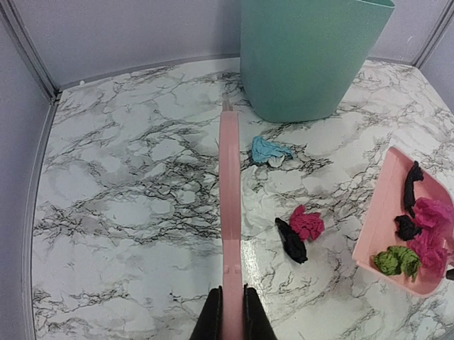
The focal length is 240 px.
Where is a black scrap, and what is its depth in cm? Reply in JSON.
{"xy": [291, 241], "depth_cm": 31.8}
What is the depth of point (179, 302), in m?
0.29
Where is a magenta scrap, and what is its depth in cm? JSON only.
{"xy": [306, 223], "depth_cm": 32.4}
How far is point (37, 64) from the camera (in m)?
0.40
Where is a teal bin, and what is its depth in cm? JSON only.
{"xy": [305, 57], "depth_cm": 28.9}
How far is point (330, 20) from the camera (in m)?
0.23
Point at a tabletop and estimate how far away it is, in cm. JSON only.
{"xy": [128, 184], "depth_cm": 36.5}
